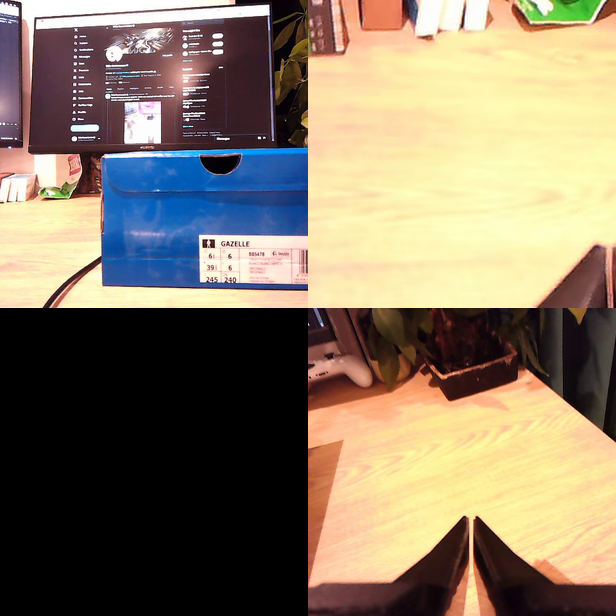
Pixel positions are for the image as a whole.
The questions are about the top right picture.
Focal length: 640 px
What's the camera depth reading for point 312,284?
=> Somewhere near 30.1 cm.
Tell me the distance from the camera to point 596,14.
=> Its depth is about 52.4 cm.
What's the z-distance of point 505,123 from the camera?
=> Somewhere near 40.5 cm.
